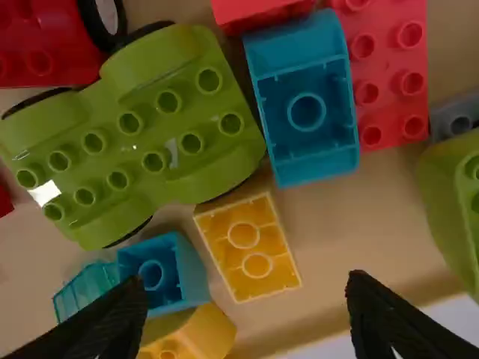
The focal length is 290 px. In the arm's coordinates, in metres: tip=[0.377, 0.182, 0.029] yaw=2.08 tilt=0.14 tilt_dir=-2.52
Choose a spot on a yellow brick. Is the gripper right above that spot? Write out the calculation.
Yellow brick: pixel (247, 245)
Going straight down, the gripper lands at: (248, 241)
Offset right in the picture ~ -0.001 m
Offset up in the picture ~ -0.002 m
Picture right, in the arm's axes = (cos(yaw), sin(yaw)) = (cos(2.08), sin(2.08)) = (-0.487, 0.873)
Picture up, in the arm's axes = (-sin(yaw), cos(yaw)) = (-0.873, -0.487)
Move = offset right * picture right + offset up * picture up = -0.001 * (-0.487, 0.873) + (-0.002) * (-0.873, -0.487) = (0.002, 0.000) m
Target = tip + move = (0.377, 0.182) + (0.002, 0.000) = (0.379, 0.182) m
Distance to move = sqrt(0.002**2 + 0.000**2) = 0.002 m
Lined up (within 0.02 m)? 0.002 < 0.02, so yes
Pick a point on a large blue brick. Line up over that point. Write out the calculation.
Large blue brick: pixel (303, 98)
Going straight down, the gripper lands at: (248, 241)
Offset right in the picture ~ 0.020 m
Offset up in the picture ~ 0.058 m
Picture right, in the arm's axes = (cos(yaw), sin(yaw)) = (cos(2.08), sin(2.08)) = (-0.487, 0.873)
Picture up, in the arm's axes = (-sin(yaw), cos(yaw)) = (-0.873, -0.487)
Move = offset right * picture right + offset up * picture up = 0.020 * (-0.487, 0.873) + 0.058 * (-0.873, -0.487) = (-0.060, -0.011) m
Target = tip + move = (0.377, 0.182) + (-0.060, -0.011) = (0.317, 0.171) m
Distance to move = sqrt((-0.060)**2 + (-0.011)**2) = 0.061 m
Already lined up (within 0.02 m)? 0.061 >= 0.02, so no
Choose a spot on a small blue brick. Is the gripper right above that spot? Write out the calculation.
Small blue brick: pixel (168, 273)
Going straight down, the gripper lands at: (248, 241)
Offset right in the picture ~ -0.037 m
Offset up in the picture ~ -0.019 m
Picture right, in the arm's axes = (cos(yaw), sin(yaw)) = (cos(2.08), sin(2.08)) = (-0.487, 0.873)
Picture up, in the arm's axes = (-sin(yaw), cos(yaw)) = (-0.873, -0.487)
Move = offset right * picture right + offset up * picture up = -0.037 * (-0.487, 0.873) + (-0.019) * (-0.873, -0.487) = (0.035, -0.023) m
Target = tip + move = (0.377, 0.182) + (0.035, -0.023) = (0.412, 0.159) m
Distance to move = sqrt(0.035**2 + (-0.023)**2) = 0.042 m
Lined up (within 0.02 m)? 0.042 >= 0.02, so no
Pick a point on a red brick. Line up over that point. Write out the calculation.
Red brick: pixel (385, 71)
Going straight down, the gripper lands at: (248, 241)
Offset right in the picture ~ 0.050 m
Offset up in the picture ~ 0.067 m
Picture right, in the arm's axes = (cos(yaw), sin(yaw)) = (cos(2.08), sin(2.08)) = (-0.487, 0.873)
Picture up, in the arm's axes = (-sin(yaw), cos(yaw)) = (-0.873, -0.487)
Move = offset right * picture right + offset up * picture up = 0.050 * (-0.487, 0.873) + 0.067 * (-0.873, -0.487) = (-0.083, 0.011) m
Target = tip + move = (0.377, 0.182) + (-0.083, 0.011) = (0.294, 0.193) m
Distance to move = sqrt((-0.083)**2 + 0.011**2) = 0.084 m
Already lined up (within 0.02 m)? 0.084 >= 0.02, so no
